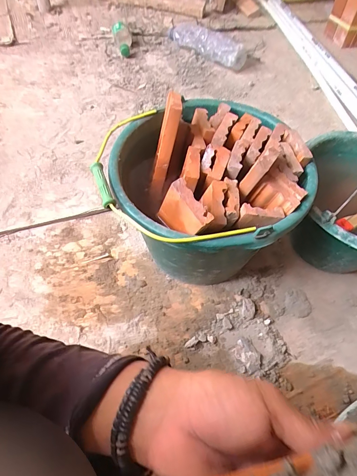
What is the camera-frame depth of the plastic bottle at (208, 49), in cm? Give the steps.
Edge pixels: (169, 30), (246, 62)
Physical size across the line of sight ≈ 29.0 cm
Size in pixels = √((246 - 169)² + (62 - 30)²) = 83 px
Focal length ≈ 310 px
Depth = focal length × physical size / size in pixels = 310 × 29.0 / 83 = 108.3 cm
